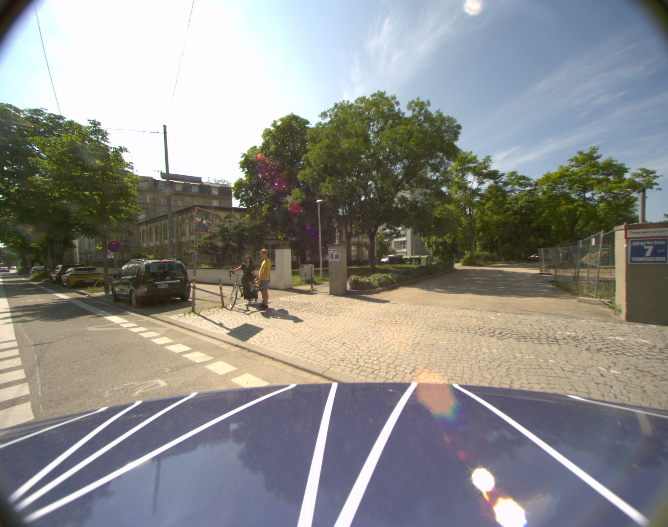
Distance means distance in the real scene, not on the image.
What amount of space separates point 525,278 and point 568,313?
11487mm

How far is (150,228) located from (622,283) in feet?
155

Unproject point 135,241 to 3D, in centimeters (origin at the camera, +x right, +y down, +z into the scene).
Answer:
(-3896, -478, 4574)

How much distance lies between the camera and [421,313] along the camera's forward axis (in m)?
6.54

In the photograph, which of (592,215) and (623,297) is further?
(592,215)

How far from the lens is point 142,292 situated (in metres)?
7.66

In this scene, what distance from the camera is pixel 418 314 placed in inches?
253

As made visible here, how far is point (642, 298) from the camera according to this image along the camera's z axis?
461cm

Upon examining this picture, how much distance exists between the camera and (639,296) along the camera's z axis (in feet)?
15.1

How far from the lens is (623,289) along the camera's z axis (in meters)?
4.80

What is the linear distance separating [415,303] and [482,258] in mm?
31680

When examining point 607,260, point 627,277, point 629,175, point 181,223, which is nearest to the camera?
point 627,277

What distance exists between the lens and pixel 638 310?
183 inches

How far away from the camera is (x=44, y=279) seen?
87.6 feet

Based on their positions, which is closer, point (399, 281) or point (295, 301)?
point (295, 301)

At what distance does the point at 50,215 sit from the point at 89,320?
25892 mm

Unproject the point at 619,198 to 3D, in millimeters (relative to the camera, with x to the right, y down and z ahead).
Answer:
(25191, -5961, 20798)

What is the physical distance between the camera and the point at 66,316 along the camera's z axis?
7656 millimetres

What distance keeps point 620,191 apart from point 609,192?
0.61 m

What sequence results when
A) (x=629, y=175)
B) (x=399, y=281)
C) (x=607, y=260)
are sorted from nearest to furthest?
(x=607, y=260) < (x=399, y=281) < (x=629, y=175)

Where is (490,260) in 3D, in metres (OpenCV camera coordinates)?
(22.62, -0.86, 34.13)

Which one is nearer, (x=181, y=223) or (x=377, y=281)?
(x=377, y=281)

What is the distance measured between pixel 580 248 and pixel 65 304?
2152 centimetres
